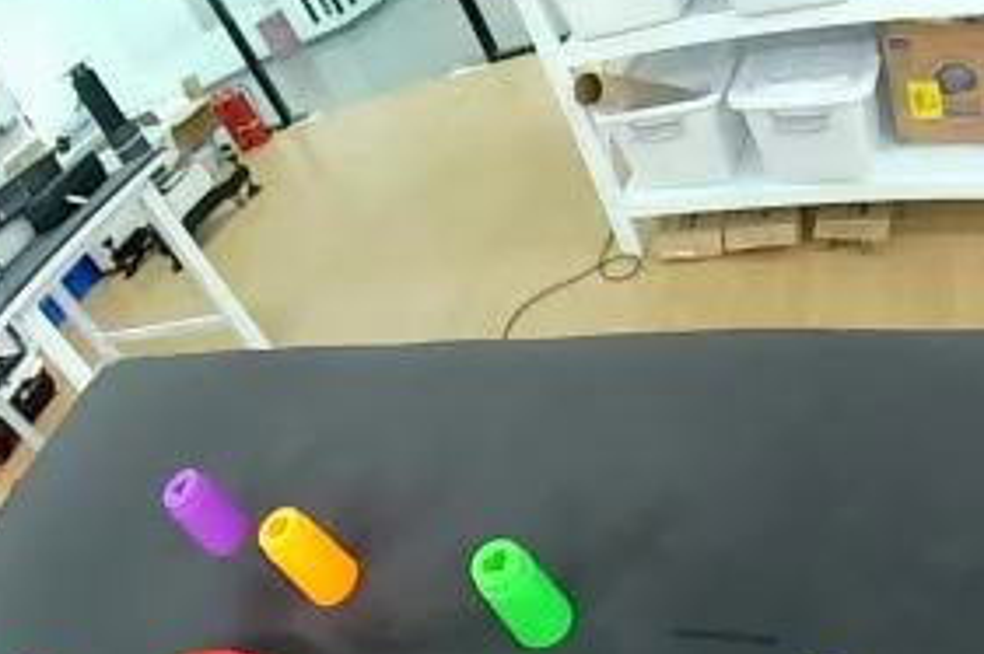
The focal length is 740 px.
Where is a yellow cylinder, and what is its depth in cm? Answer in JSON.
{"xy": [309, 557], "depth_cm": 36.8}
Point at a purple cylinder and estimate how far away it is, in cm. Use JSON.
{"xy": [194, 501], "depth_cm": 42.0}
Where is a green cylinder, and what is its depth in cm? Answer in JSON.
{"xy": [513, 582], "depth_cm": 29.3}
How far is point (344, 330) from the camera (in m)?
2.09
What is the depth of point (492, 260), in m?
2.03
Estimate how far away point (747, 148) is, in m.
1.54
